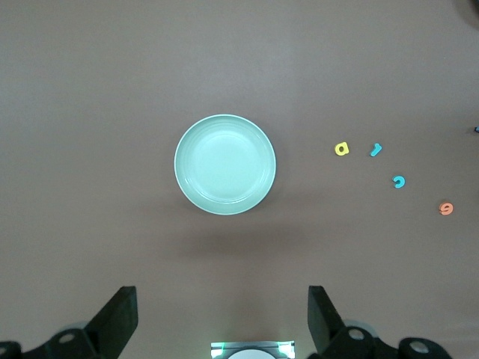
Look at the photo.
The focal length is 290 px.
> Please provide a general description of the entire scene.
A round, pale green plate rests on a plain grayish-brown surface near the center of the view. Several small colorful pieces in yellow, blue and orange are scattered to its right. Two dark gripper fingers extend into view from the bottom, with a pale, partially visible object between them.
> camera image wise should i go up or down to be aiming at the green plate at x=225, y=165
Format: JSON
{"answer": "up"}
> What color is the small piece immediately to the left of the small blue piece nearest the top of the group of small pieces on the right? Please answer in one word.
Yellow
> how far ahead along the gripper direction is the green plate at x=225, y=165
Answer in centimetres. Format: JSON
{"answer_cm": 42.9}
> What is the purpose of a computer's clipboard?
The clipboard temporarily stores copied or cut data so that it can be pasted elsewhere.
